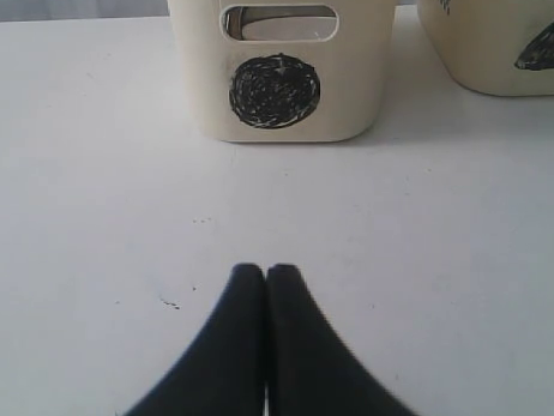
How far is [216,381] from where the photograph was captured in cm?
7.8

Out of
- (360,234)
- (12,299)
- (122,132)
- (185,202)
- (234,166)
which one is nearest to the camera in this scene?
(12,299)

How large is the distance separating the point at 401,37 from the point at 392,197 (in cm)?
26.8

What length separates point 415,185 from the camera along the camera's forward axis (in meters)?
0.425

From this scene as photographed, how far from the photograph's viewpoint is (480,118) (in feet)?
1.615

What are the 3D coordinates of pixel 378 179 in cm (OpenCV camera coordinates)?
(7.4, -2.1, 43.2)

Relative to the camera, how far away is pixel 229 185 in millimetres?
429

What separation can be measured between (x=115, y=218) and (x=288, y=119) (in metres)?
0.146

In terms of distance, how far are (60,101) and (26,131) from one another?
0.052 m

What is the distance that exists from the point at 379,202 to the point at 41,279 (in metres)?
0.224

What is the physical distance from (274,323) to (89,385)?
0.797ft

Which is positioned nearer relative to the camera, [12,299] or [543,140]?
[12,299]

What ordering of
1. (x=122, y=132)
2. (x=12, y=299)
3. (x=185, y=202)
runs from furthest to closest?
(x=122, y=132)
(x=185, y=202)
(x=12, y=299)

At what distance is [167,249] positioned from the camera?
37.9cm

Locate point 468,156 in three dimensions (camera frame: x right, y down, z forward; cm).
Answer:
(14.4, -3.9, 45.1)

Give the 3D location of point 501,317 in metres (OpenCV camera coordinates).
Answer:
(0.122, 0.058, 0.335)

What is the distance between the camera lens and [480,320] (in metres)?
0.333

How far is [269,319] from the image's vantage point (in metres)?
0.095

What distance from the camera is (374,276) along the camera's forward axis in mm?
358

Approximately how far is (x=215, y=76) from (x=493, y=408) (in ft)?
0.889

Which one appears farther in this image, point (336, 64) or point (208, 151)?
point (208, 151)

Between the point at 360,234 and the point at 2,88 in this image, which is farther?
the point at 2,88

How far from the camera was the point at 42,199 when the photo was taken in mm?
422
